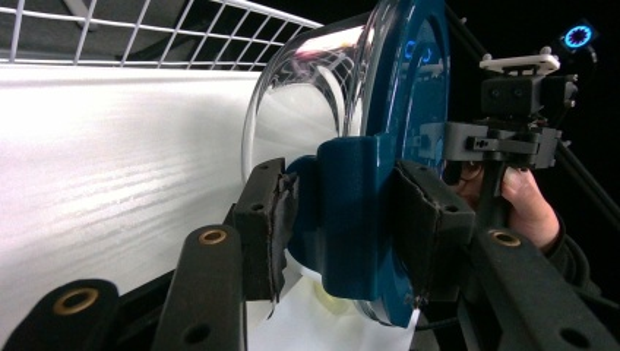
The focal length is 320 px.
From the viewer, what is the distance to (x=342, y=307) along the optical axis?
461 millimetres

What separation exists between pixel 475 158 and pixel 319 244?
0.151m

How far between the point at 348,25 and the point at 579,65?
104.1cm

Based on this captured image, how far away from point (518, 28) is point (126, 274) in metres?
1.148

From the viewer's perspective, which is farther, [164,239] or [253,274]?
[164,239]

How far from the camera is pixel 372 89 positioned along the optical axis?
106 mm

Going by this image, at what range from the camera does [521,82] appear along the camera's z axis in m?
0.243

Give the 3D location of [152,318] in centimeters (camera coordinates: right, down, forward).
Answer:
(-3.0, 2.8, 6.1)

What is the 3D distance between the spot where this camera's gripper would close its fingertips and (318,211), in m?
0.010

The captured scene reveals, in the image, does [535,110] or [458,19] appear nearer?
[535,110]

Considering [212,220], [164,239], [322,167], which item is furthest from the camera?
[212,220]

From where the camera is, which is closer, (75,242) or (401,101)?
(401,101)

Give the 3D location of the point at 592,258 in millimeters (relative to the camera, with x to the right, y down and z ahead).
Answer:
(921, 270, 1017)

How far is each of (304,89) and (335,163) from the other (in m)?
0.064

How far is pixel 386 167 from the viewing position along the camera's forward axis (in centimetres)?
9.8

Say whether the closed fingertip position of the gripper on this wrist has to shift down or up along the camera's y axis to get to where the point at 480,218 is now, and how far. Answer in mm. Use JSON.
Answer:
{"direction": "down", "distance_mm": 31}

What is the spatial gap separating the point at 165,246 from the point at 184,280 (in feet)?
0.992

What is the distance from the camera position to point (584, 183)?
96.3 centimetres

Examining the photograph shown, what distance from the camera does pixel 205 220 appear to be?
1.238ft

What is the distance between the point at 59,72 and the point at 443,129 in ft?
0.703

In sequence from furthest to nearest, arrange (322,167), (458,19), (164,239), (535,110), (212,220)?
(458,19) > (212,220) > (164,239) > (535,110) > (322,167)

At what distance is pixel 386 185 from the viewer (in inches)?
3.86

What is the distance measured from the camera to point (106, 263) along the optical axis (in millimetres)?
280

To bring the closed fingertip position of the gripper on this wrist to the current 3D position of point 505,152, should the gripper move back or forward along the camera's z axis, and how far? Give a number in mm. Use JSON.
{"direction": "forward", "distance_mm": 106}

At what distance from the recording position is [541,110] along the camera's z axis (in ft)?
0.817

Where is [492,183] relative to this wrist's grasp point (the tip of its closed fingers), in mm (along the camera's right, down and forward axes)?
(132, 0, 132)

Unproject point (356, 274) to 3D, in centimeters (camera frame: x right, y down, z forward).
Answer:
(1.5, 3.2, 10.2)
